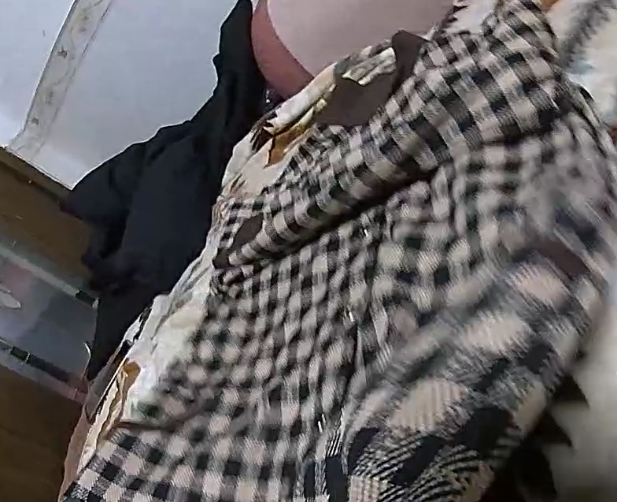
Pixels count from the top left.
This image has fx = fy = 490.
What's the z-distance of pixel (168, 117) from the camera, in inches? 50.4in.
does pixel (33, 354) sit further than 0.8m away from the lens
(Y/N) Y.
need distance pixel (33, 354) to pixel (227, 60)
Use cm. 93.6cm.
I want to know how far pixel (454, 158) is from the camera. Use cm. 33.0cm.
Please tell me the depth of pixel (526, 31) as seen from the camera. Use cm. 30.6cm.
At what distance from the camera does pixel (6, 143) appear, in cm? 134.4cm.
